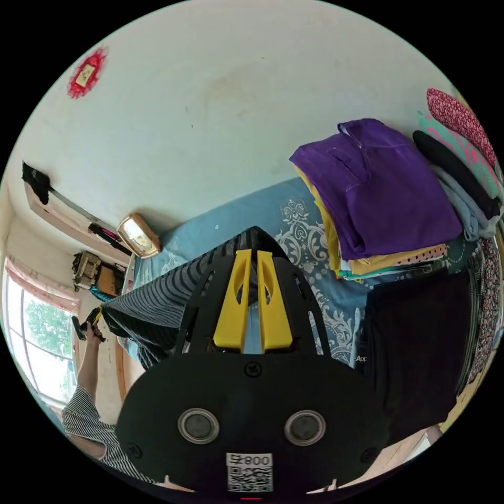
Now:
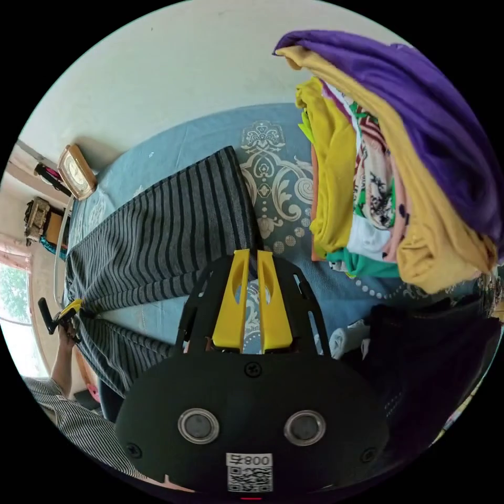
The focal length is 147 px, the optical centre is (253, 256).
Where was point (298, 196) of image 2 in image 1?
[323, 246]
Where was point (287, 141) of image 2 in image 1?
[309, 211]
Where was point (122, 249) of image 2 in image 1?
hidden
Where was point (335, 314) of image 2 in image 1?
[356, 305]
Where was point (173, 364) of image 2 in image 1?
on the gripper
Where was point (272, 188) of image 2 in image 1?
[308, 244]
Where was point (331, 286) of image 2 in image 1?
[350, 290]
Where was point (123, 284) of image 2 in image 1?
hidden
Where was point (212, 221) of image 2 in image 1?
hidden
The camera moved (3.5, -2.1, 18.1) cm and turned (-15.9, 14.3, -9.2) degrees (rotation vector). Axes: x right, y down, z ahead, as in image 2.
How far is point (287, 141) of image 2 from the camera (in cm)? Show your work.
Match in image 1: (309, 211)
Lens distortion: too large to triangulate
Estimated depth ≈ 21.6 cm
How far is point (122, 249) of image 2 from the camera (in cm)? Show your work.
Match in image 1: hidden, so can't triangulate
Estimated depth ≈ 25.0 cm
